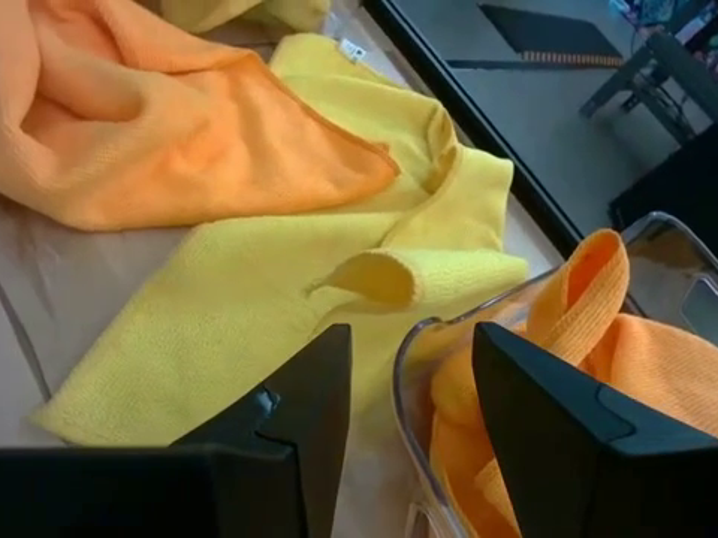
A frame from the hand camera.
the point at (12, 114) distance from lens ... 21 centimeters
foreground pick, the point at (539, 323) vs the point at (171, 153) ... the point at (539, 323)
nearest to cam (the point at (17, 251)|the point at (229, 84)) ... the point at (17, 251)
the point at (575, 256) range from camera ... 23 centimeters
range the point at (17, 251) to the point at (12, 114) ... 6 centimeters
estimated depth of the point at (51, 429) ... 19 centimeters
